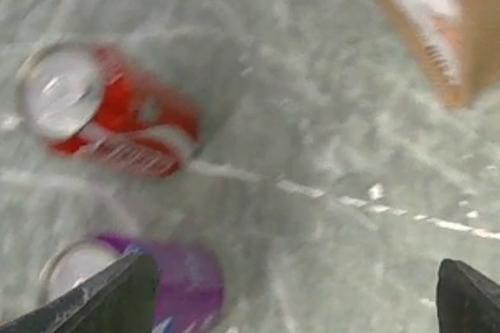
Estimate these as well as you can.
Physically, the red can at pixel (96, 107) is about 116 mm in length.
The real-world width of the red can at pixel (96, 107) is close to 60 mm.
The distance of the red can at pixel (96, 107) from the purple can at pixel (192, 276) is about 109 mm.
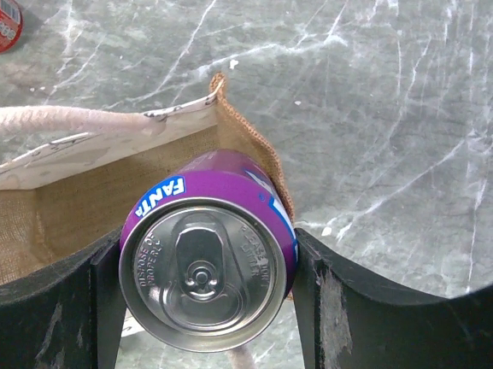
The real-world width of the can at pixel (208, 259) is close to 64 mm.
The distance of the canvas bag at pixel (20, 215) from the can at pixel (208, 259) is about 258 mm.
